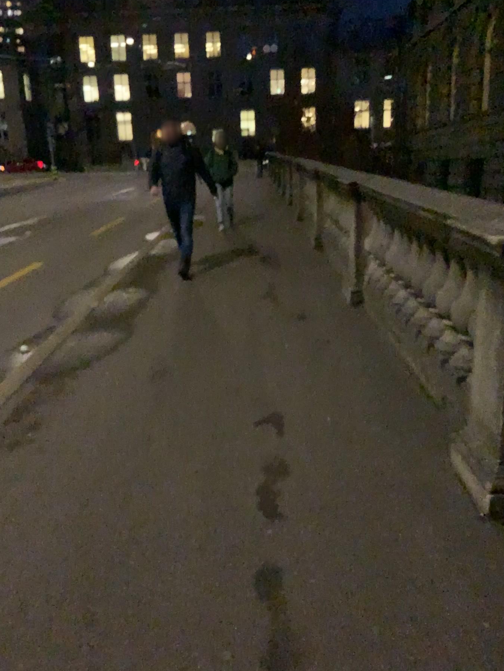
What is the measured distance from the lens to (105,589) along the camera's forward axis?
2091 mm

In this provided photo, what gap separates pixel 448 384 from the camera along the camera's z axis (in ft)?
10.4

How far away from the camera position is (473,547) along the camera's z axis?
2117 mm

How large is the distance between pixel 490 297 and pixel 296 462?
115 centimetres

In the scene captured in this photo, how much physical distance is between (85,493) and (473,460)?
5.43 ft

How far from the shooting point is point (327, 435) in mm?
3051

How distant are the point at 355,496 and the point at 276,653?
0.86 meters

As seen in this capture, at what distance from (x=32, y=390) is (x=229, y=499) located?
198 cm

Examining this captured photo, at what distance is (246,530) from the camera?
2350mm

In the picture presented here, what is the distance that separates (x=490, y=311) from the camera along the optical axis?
2.28 meters

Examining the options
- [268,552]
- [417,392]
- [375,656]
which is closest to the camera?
[375,656]

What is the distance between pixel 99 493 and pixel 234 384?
52.0 inches

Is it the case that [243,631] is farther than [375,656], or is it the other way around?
[243,631]

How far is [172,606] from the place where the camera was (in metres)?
1.98

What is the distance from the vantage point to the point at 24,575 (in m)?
2.20

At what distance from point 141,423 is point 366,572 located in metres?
1.68

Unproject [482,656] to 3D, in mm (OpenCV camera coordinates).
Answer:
(644, 901, 1685)

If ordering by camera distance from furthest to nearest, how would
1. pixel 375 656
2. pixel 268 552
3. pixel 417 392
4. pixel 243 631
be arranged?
pixel 417 392
pixel 268 552
pixel 243 631
pixel 375 656

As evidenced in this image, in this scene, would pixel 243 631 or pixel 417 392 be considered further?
pixel 417 392

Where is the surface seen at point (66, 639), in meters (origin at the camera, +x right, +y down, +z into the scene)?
(-0.58, 0.95, 1.89)

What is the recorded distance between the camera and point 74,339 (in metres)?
4.99

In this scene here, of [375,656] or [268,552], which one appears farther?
[268,552]

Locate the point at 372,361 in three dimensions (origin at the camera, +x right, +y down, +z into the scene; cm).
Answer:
(79, 17, 395)
